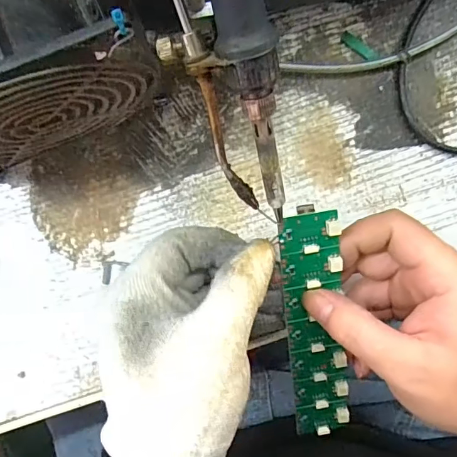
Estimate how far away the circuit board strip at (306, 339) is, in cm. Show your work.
Edge pixels: (311, 211), (319, 435)
Actual size ≈ 12.1 cm
Size in pixels = √((319 - 311)² + (435 - 211)²) = 224 px
Focal length ≈ 460 px
Distance = focal length · actual size / size in pixels = 460 · 12.1 / 224 = 24.8 cm
